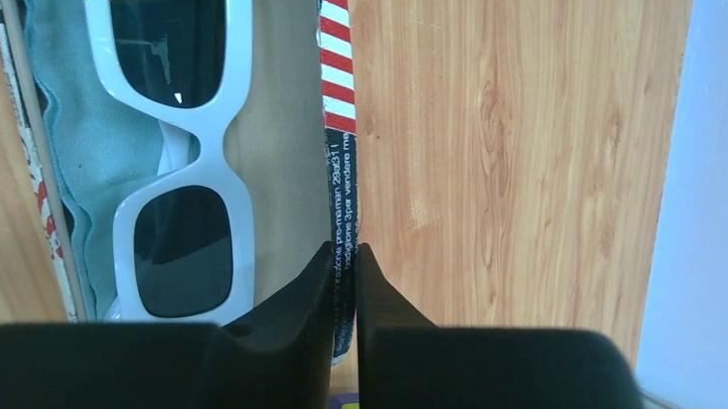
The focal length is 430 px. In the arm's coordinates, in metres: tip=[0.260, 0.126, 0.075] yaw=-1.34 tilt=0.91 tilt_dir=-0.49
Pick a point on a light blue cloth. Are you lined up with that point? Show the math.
Light blue cloth: at (105, 140)
Spot straight below the gripper: (265, 216)
Offset right in the image ≈ -0.062 m
Offset up in the image ≈ 0.040 m
Image right, in the arm's axes = (cos(yaw), sin(yaw)) = (cos(-1.34), sin(-1.34)) = (0.229, -0.973)
Image up, in the arm's axes = (-sin(yaw), cos(yaw)) = (0.973, 0.229)
Move = offset right · image right + offset up · image up = -0.062 · (0.229, -0.973) + 0.040 · (0.973, 0.229) = (0.025, 0.069) m
Target = tip + move = (0.260, 0.126) + (0.025, 0.069) = (0.285, 0.195) m
Length of the move = √(0.025² + 0.069²) = 0.073 m
Lined up (within 0.02 m)? 0.073 ≥ 0.02, so no
